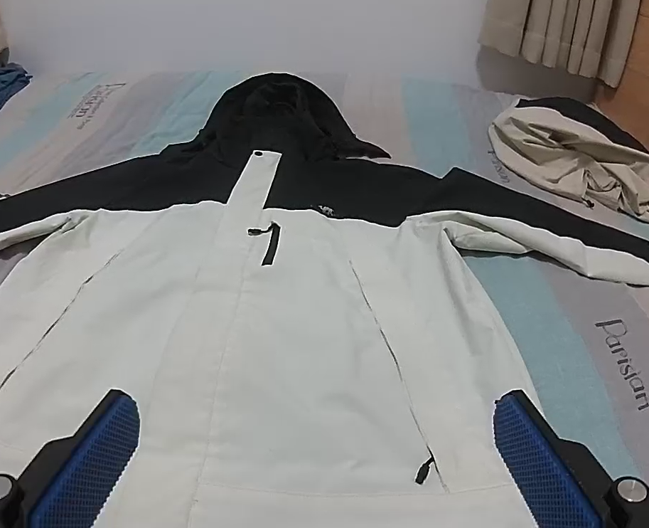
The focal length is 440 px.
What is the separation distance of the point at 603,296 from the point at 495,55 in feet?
3.09

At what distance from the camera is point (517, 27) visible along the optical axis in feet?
3.31

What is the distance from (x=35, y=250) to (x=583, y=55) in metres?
1.40

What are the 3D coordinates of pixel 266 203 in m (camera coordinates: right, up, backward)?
(-0.089, 0.094, -0.666)

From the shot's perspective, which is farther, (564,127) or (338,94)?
(338,94)

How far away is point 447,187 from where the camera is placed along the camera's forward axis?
2.171 ft

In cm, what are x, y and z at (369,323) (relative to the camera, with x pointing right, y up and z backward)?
(4.7, -6.1, -45.1)

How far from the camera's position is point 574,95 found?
1.20 meters

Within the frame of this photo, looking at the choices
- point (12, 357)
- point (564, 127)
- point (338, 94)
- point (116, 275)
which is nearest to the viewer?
point (12, 357)

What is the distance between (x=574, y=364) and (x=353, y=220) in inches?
14.13

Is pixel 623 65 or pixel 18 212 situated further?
pixel 623 65

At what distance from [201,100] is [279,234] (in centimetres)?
64.4

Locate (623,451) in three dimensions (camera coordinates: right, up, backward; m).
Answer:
(0.288, -0.177, -0.320)

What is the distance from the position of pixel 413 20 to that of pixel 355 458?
1197 mm

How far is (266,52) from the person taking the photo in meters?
1.19

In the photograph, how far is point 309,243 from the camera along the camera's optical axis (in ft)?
1.86

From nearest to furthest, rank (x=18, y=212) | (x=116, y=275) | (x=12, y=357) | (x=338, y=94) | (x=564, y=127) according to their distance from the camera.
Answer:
1. (x=12, y=357)
2. (x=116, y=275)
3. (x=18, y=212)
4. (x=564, y=127)
5. (x=338, y=94)

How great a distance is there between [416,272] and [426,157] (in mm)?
430

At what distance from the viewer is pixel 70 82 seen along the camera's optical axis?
1119mm

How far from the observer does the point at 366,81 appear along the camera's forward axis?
1.15 m

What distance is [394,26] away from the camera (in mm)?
1133

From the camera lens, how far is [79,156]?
79.5cm

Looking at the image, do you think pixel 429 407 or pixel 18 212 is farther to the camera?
pixel 18 212
